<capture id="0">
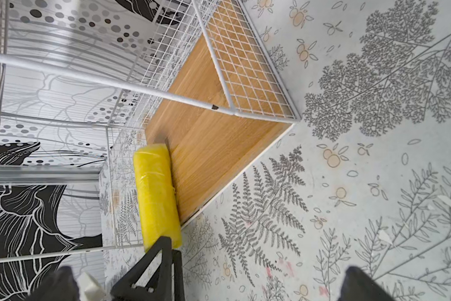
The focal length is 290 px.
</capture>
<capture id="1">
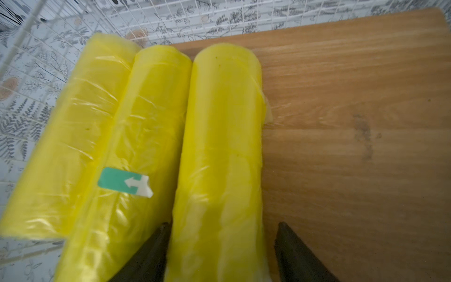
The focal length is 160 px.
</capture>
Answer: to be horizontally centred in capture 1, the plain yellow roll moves right.
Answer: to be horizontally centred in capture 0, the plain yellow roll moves right.
